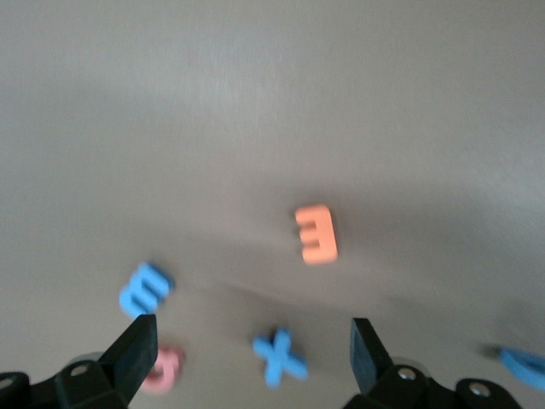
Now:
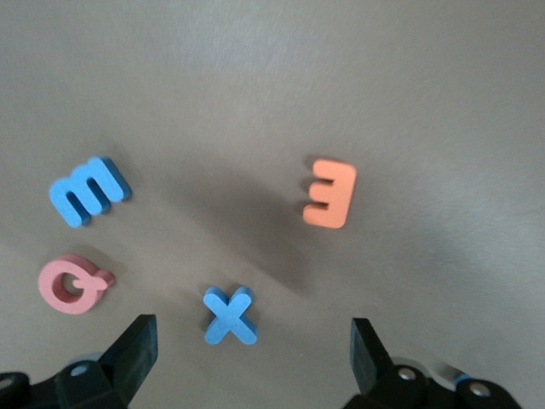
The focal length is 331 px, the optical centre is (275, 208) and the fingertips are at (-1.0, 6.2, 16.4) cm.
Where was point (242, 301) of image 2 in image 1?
[284, 340]
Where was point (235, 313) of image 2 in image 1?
[282, 352]
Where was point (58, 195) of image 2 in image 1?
[125, 300]
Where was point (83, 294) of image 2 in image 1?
[164, 374]
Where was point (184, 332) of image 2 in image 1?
[249, 385]
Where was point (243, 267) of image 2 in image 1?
[275, 313]
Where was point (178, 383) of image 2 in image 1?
out of view
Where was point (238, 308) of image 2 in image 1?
[282, 347]
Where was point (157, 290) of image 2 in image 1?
[218, 353]
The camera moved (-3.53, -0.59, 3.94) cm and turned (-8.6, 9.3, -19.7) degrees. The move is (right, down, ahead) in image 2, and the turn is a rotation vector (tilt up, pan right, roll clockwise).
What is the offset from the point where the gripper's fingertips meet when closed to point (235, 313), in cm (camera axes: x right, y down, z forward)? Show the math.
In image 1: (282, 352)
Lens distortion: small
Without the rotation = (282, 352) rotated by (8.6, -9.3, 19.7) degrees = (190, 284)
Parallax in x = 190 − 235 = -45 px
Pixels from centre = 190 − 275 = -85 px
Depth = (focal length × move right − pixels from centre × move ahead) ÷ parallax = (331 × (-3.53) − (-85) × 3.94) ÷ (-45) = (-1168.43 − (-334.9)) ÷ (-45) = -833.53 ÷ (-45) = 18.5 cm
Right of the camera = (x − centre x) × depth ÷ focal length = (235 − 275) × 18.5 ÷ 331 = -2.2 cm
Down from the camera = (y − centre y) × depth ÷ focal length = (313 − 208) × 18.5 ÷ 331 = 5.9 cm
From the fingertips = (right, down, depth) − fingertips = (-2.2, 5.9, 18.5) − (-1.0, 6.2, 16.4) = (-1.2, -0.3, 2.1) cm
Between the fingers? no
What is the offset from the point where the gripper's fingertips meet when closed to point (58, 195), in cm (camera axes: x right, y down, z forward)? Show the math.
In image 1: (125, 300)
Lens distortion: small
Without the rotation = (125, 300) rotated by (8.6, -9.3, 19.7) degrees = (43, 186)
Parallax in x = 43 − 58 = -15 px
Pixels from centre = 43 − 275 = -232 px
Depth = (focal length × move right − pixels from centre × move ahead) ÷ parallax = (331 × (-3.53) − (-232) × 3.94) ÷ (-15) = (-1168.43 − (-914.08)) ÷ (-15) = -254.35 ÷ (-15) = 17.0 cm
Right of the camera = (x − centre x) × depth ÷ focal length = (58 − 275) × 17.0 ÷ 331 = -11.1 cm
Down from the camera = (y − centre y) × depth ÷ focal length = (195 − 208) × 17.0 ÷ 331 = -0.7 cm
From the fingertips = (right, down, depth) − fingertips = (-11.1, -0.7, 17.0) − (-1.0, 6.2, 16.4) = (-10.1, -6.9, 0.6) cm
Between the fingers? no
